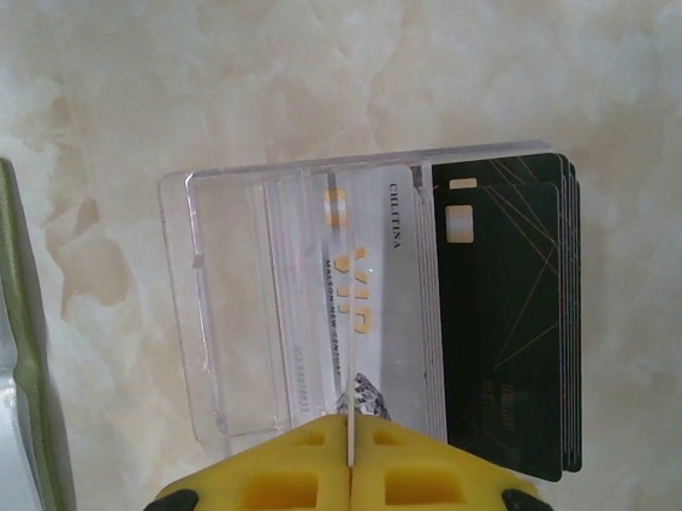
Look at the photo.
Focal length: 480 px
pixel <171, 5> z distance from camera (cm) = 16.8
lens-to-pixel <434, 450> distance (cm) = 7.4
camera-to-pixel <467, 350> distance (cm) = 14.2
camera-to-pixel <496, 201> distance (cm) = 13.0
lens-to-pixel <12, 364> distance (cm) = 17.0
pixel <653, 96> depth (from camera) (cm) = 19.8
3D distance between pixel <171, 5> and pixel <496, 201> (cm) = 13.2
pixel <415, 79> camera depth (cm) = 18.3
